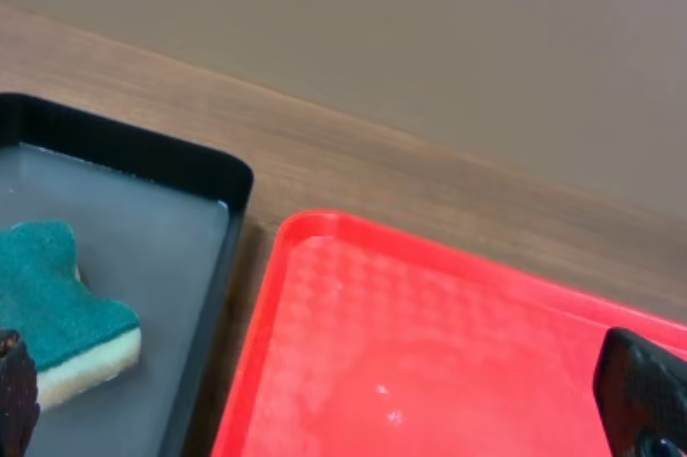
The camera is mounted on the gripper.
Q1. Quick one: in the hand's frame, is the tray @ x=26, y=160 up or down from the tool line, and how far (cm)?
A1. The TCP, moving up or down in the tool frame to center on the tray @ x=26, y=160, needs to go 9.4 cm down.

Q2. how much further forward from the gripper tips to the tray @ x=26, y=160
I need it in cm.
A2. Around 27.0 cm to go.

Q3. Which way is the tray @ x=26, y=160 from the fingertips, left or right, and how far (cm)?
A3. Something like 19.6 cm to the left.

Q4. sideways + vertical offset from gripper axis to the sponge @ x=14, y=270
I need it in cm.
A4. The gripper should go 14.1 cm to the left and 8.9 cm down.

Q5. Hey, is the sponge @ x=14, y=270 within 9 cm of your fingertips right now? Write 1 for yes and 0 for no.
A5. 0

